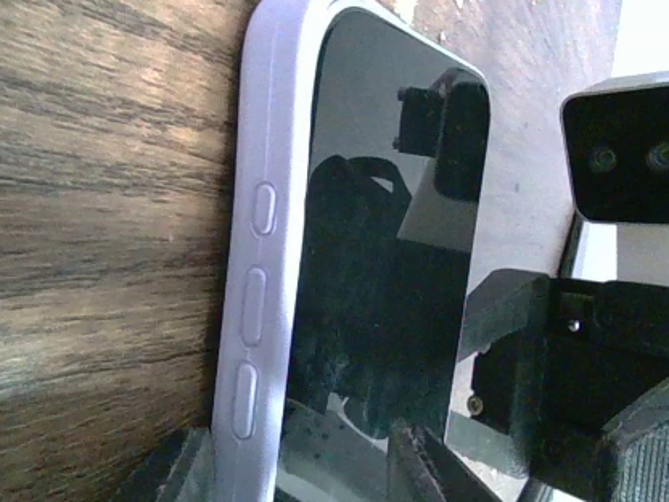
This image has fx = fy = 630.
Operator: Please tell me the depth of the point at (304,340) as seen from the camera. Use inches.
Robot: 3.8 in
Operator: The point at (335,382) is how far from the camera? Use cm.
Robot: 10.5 cm
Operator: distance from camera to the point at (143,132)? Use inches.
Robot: 3.1 in
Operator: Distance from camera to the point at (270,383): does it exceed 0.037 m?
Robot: Yes
